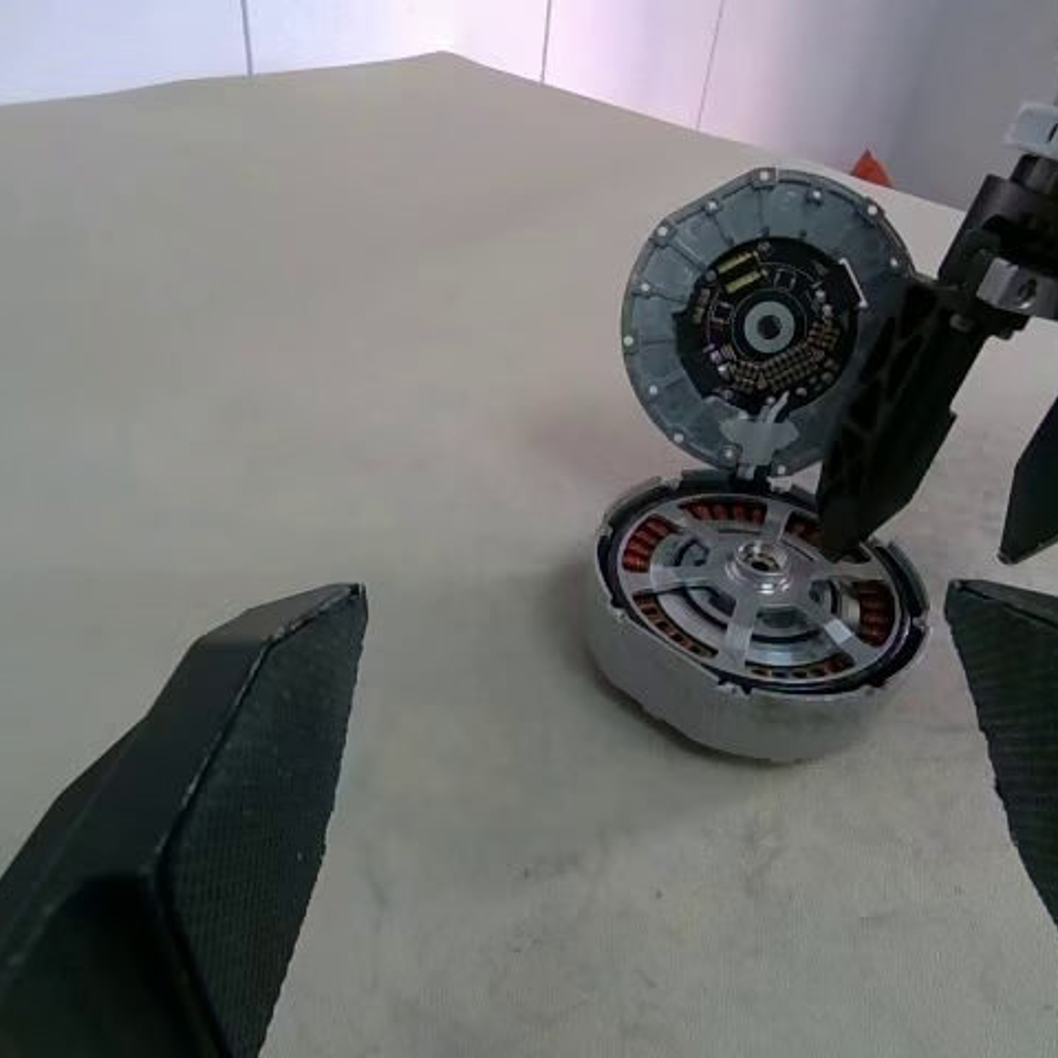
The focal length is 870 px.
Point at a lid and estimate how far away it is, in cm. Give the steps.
Position in the image: (763, 296)
Edge pixels: (684, 446), (821, 179)
Size in pixels = √((821 - 684)² + (446 - 179)²) = 300 px
Real size ≈ 7.8 cm
Distance from the camera = focal length · real size / size in pixels = 870 · 7.8 / 300 = 22.6 cm
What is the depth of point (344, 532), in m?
0.267
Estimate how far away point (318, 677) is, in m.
0.088
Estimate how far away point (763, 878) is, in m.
0.196
